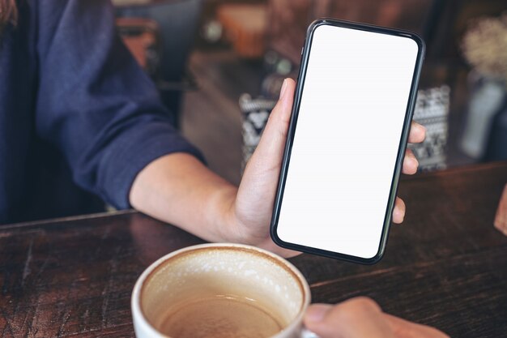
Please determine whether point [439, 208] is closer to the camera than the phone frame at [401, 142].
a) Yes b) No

b) No

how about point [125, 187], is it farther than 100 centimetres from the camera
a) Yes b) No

b) No

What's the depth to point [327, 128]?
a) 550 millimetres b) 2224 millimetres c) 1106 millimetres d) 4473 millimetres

a) 550 millimetres

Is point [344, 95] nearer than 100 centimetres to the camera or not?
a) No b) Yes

b) Yes

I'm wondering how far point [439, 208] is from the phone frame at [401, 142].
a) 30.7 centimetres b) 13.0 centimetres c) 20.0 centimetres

c) 20.0 centimetres

